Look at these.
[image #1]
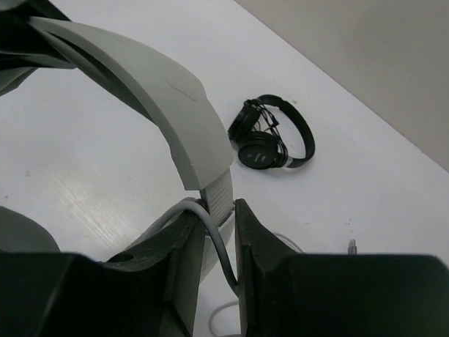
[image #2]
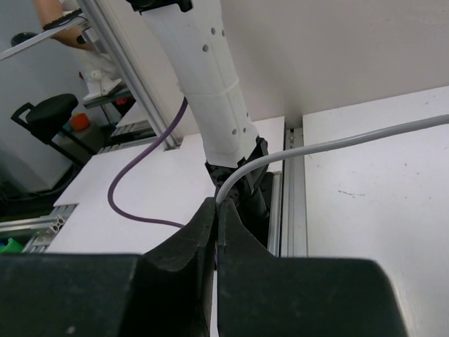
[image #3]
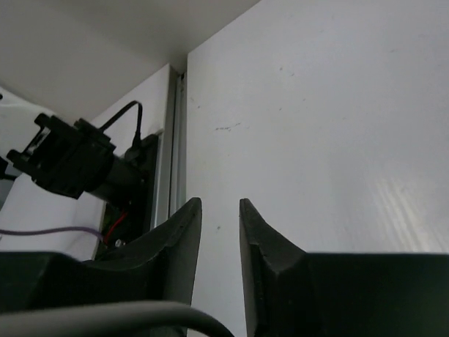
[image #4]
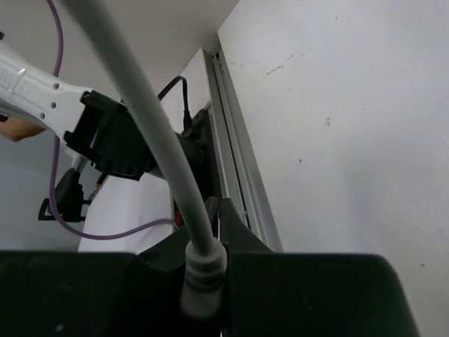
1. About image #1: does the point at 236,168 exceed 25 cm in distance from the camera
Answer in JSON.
{"value": true}
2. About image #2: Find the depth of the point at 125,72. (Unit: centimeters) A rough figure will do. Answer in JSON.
{"value_cm": 64}
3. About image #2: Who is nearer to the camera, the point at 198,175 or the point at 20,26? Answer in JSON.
{"value": "point at 198,175"}
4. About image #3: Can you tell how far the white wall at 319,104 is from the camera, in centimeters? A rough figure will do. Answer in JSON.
{"value_cm": 31}
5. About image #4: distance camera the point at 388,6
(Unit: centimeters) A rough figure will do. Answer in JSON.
{"value_cm": 24}
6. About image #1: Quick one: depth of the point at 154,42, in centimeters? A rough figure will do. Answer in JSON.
{"value_cm": 60}
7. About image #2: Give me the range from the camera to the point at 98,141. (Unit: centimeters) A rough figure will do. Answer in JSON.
{"value_cm": 233}
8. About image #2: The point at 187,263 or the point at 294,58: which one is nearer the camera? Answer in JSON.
{"value": "point at 187,263"}
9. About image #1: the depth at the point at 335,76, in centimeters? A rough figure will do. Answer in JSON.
{"value_cm": 67}
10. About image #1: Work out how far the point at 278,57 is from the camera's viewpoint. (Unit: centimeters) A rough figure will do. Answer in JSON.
{"value_cm": 67}
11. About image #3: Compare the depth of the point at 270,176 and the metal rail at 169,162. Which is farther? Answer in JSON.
{"value": "metal rail at 169,162"}
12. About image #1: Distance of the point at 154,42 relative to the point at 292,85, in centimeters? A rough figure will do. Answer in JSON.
{"value_cm": 31}
